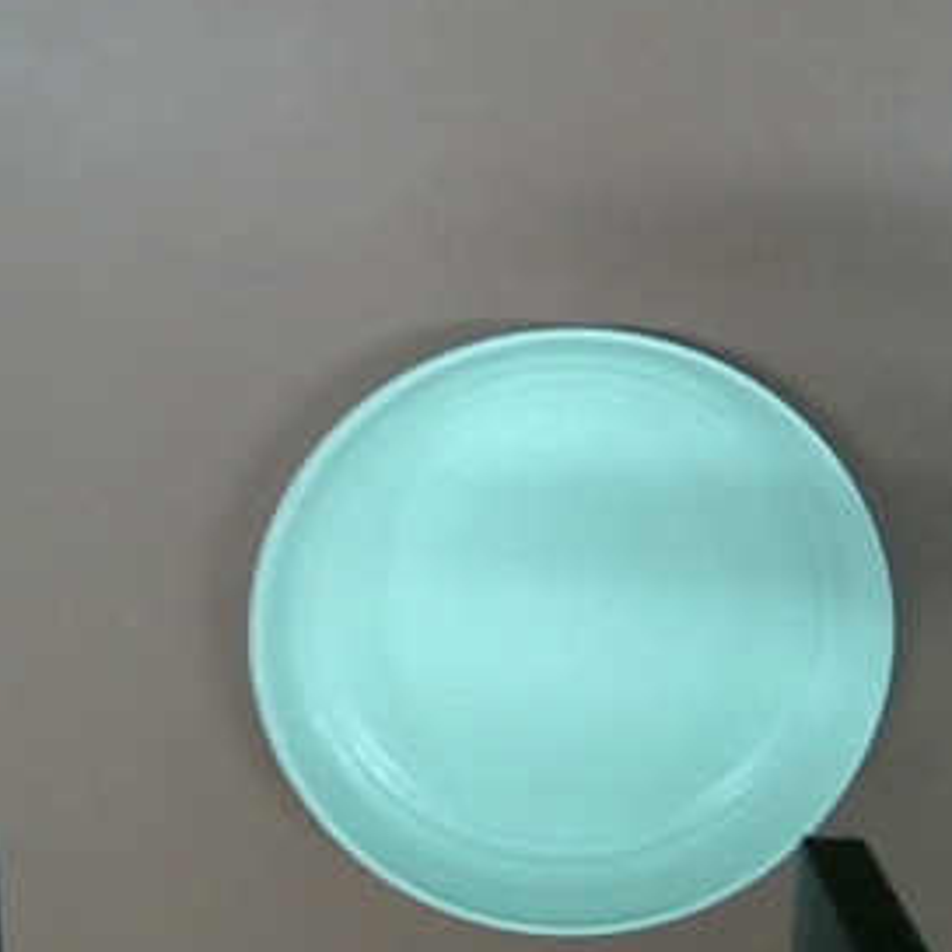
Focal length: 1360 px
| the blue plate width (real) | 0.199 m |
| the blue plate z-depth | 0.445 m |
